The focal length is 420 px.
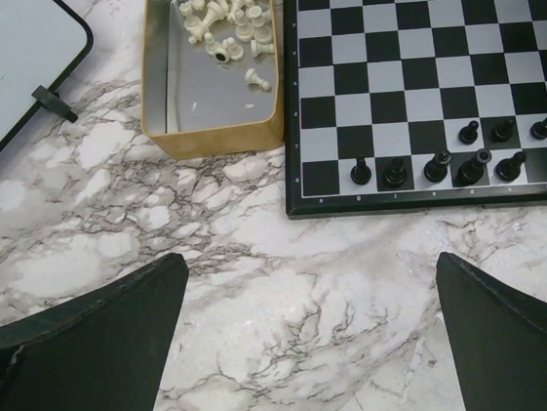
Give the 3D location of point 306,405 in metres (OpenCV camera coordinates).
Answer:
(0.027, 0.158, 0.330)

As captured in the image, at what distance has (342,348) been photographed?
13.25 inches

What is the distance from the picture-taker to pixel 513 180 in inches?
12.85

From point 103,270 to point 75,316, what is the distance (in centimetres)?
32.0

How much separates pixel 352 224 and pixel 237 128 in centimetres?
12.6

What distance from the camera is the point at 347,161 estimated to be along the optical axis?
36.2cm

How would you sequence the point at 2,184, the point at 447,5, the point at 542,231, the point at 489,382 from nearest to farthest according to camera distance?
the point at 489,382 → the point at 542,231 → the point at 447,5 → the point at 2,184

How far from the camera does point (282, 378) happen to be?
0.339m

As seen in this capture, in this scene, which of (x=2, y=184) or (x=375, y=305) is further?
(x=2, y=184)

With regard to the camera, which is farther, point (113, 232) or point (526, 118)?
point (113, 232)

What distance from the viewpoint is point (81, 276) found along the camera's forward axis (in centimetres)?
39.8

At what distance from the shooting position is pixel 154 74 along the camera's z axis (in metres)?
0.408

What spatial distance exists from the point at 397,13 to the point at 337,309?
0.930ft

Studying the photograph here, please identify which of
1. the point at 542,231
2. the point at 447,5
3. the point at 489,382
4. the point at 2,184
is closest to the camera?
the point at 489,382

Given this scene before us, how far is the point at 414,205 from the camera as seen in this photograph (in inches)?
13.46

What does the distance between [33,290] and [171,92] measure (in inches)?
8.61

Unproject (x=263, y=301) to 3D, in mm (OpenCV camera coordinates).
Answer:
(-7, 81, 360)

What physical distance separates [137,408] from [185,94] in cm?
35.3

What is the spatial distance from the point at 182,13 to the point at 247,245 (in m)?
0.242

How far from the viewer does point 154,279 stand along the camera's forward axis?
126 mm

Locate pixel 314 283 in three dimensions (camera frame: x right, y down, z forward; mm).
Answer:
(35, 66, 355)

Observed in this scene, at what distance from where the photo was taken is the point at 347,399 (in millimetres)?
325
